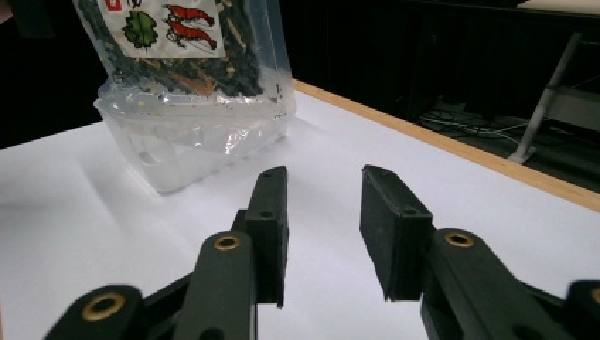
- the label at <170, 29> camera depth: 22.8 cm
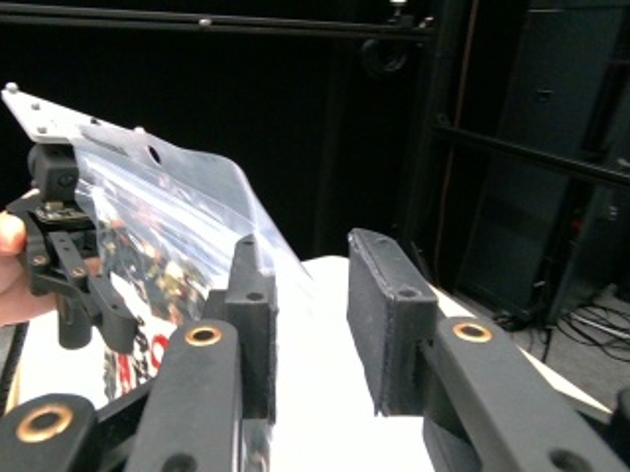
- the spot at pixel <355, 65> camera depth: 142.6 cm
